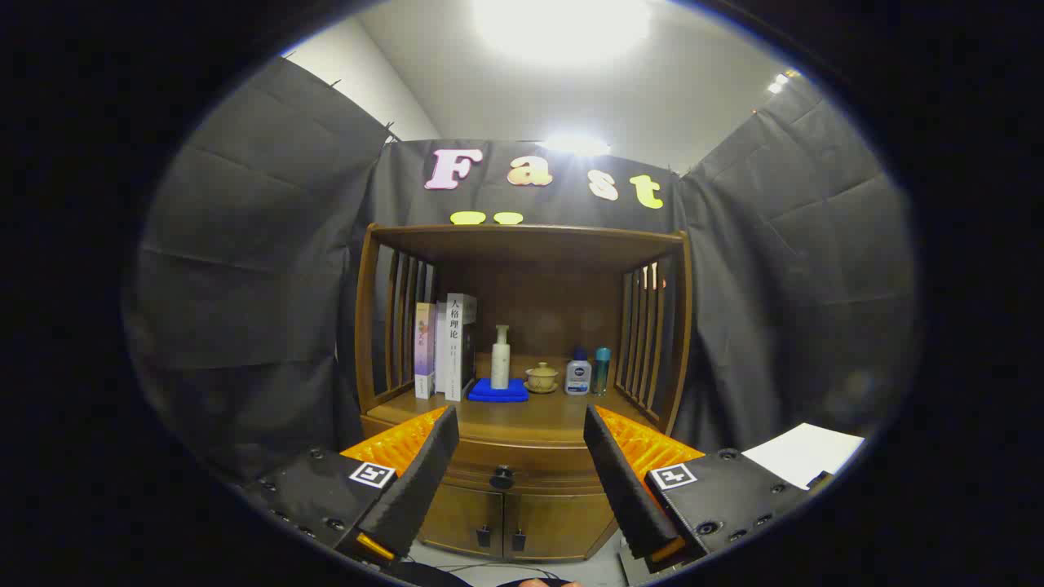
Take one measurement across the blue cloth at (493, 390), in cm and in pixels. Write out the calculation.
True size ≈ 12.4 cm
Endpoints: (471, 390), (526, 390)
Apparent size = 526 - 471 = 55 px
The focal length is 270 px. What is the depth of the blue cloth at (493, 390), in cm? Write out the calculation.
Distance from the camera = focal length · true size / apparent size = 270 · 12.4 / 55 = 60.9 cm
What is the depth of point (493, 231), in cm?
40.4
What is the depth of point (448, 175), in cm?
118.7
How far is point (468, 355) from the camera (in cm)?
61.5
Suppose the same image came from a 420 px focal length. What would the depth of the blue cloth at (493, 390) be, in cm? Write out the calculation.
Distance from the camera = focal length · true size / apparent size = 420 · 12.4 / 55 = 94.7 cm
